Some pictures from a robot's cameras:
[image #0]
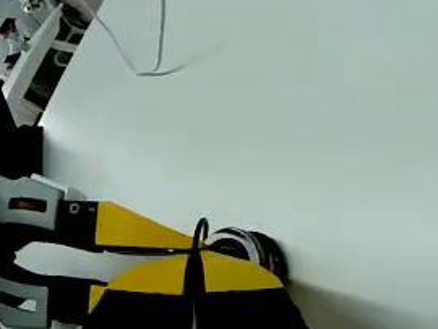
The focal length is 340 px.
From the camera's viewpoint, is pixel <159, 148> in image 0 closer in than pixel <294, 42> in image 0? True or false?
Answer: false
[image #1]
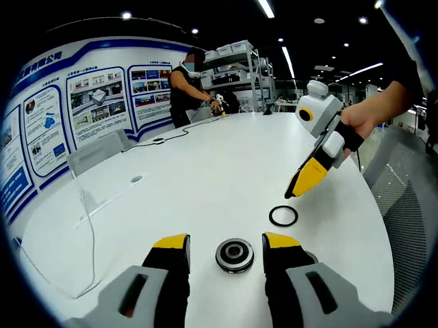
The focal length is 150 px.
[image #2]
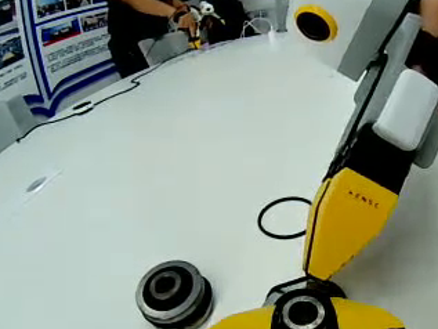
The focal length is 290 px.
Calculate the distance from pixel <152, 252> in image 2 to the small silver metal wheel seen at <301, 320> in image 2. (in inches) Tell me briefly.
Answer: Around 5.0 inches.
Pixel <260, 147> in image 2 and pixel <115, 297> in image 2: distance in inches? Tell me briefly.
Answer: 8.1 inches
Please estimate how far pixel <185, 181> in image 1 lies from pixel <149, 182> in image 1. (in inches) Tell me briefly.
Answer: Roughly 4.4 inches in a straight line.
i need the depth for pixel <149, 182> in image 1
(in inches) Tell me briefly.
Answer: Somewhere near 13.9 inches.
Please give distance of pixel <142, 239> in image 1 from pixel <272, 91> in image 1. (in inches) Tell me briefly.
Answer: Close to 149.5 inches.
